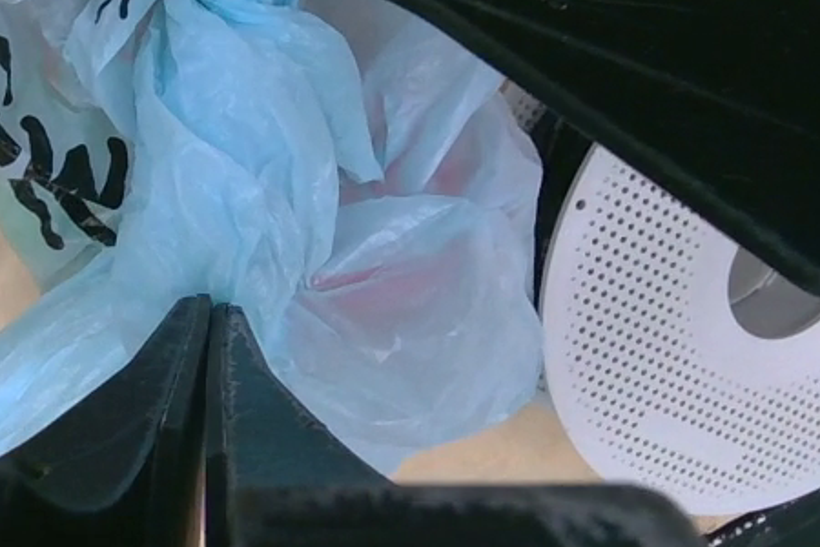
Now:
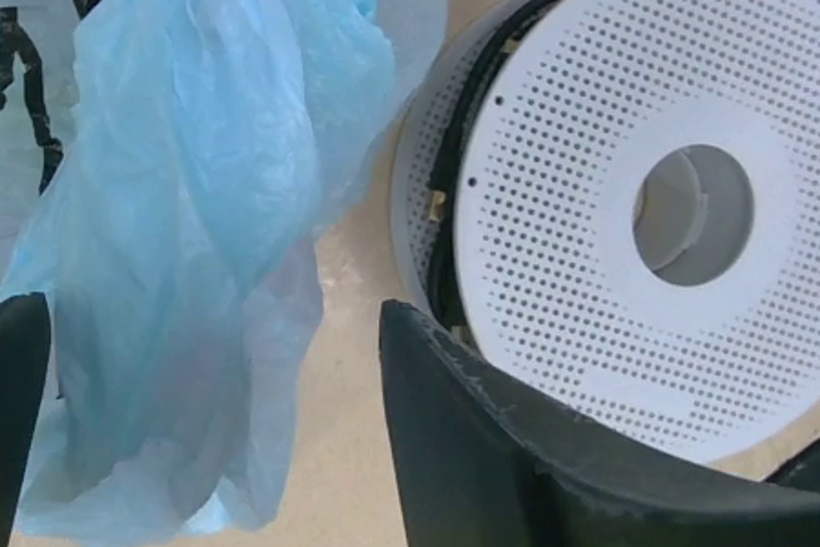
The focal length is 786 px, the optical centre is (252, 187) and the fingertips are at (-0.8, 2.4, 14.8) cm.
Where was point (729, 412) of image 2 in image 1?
[773, 468]
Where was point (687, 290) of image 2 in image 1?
[759, 341]
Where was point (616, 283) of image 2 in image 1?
[698, 327]
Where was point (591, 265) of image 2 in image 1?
[679, 307]
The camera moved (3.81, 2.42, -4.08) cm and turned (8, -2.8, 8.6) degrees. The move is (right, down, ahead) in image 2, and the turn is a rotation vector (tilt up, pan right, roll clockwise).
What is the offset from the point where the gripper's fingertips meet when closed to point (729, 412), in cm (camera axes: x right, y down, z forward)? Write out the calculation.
Match in image 1: (773, 468)
Lens distortion: small
Without the rotation = (773, 468) rotated by (-8, 2.8, -8.6) degrees = (911, 518)
Parallax in x = 911 - 729 = 182 px
Pixels from centre = 911 - 252 = 659 px
Depth = (focal length * move right - pixels from centre * move ahead) / parallax = (786 * 3.81 - 659 * (-4.08)) / 182 = (2994.66 - (-2688.72)) / 182 = 5683.38 / 182 = 31.2 cm
Right of the camera ≈ 19.2 cm
Down from the camera ≈ 9.1 cm
From the fingertips = (right, down, depth) - fingertips = (19.2, 9.1, 31.2) - (-0.8, 2.4, 14.8) = (20.0, 6.7, 16.4) cm
If I closed now, would that point be between the fingertips? no
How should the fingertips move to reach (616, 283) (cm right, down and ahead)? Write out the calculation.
Match in image 1: (698, 327)
Lens distortion: small
Without the rotation = (698, 327) rotated by (-8, 2.8, -8.6) degrees = (790, 373)
Parallax in x = 790 - 616 = 174 px
Pixels from centre = 790 - 252 = 538 px
Depth = (focal length * move right - pixels from centre * move ahead) / parallax = (786 * 3.81 - 538 * (-4.08)) / 174 = (2994.66 - (-2195.04)) / 174 = 5189.7 / 174 = 29.8 cm
Right of the camera = (x - centre x) * depth / focal length = (616 - 252) * 29.8 / 786 = 13.8 cm
Down from the camera = (y - centre y) * depth / focal length = (283 - 187) * 29.8 / 786 = 3.6 cm
From the fingertips = (right, down, depth) - fingertips = (13.8, 3.6, 29.8) - (-0.8, 2.4, 14.8) = (14.6, 1.2, 15.0) cm
If I closed now, would that point be between the fingertips? no
